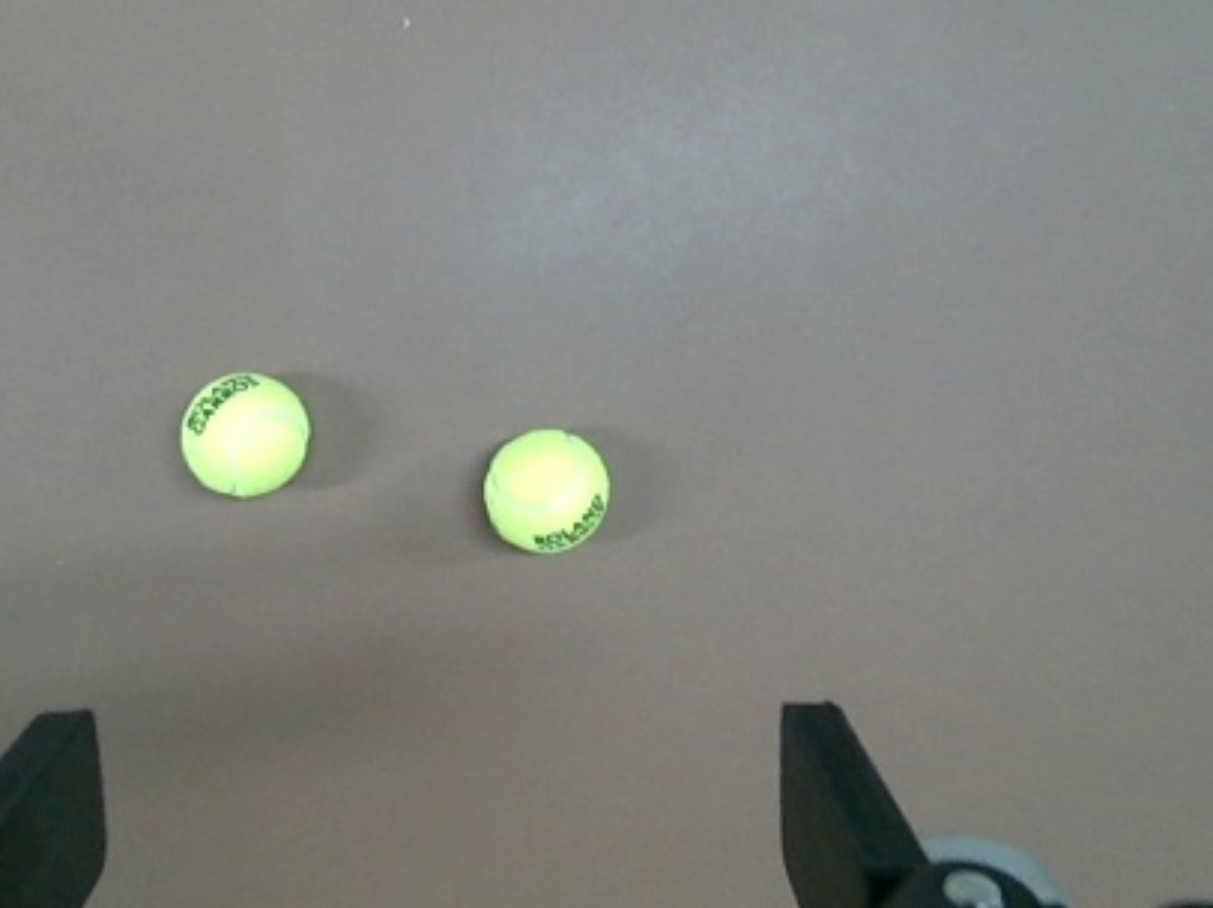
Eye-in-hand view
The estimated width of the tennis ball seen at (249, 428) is 6.6cm.
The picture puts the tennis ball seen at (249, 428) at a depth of 60.8cm.
